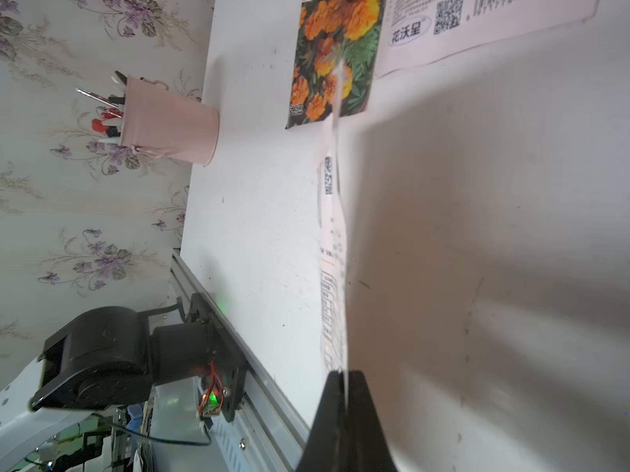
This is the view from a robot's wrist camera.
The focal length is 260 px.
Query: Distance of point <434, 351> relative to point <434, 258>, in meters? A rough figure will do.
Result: 0.04 m
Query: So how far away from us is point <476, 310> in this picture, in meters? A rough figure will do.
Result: 0.12 m
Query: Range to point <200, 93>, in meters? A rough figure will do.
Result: 0.59 m
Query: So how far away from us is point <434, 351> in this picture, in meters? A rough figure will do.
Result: 0.13 m
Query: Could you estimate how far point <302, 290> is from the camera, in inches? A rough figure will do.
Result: 9 in
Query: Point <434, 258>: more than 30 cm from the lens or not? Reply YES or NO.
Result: NO
